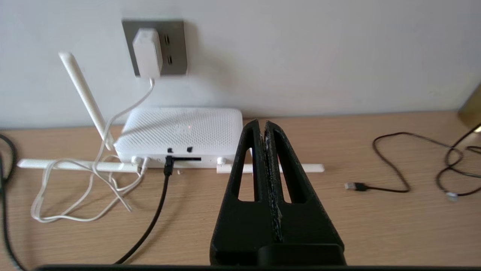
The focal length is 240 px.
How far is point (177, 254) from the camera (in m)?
0.302
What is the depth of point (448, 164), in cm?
45.8
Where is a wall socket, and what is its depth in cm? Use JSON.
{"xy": [174, 47], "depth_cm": 38.7}
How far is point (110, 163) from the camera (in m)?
0.385
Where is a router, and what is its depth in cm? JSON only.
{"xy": [180, 131], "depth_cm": 41.2}
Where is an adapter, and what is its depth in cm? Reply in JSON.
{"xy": [147, 52], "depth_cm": 33.9}
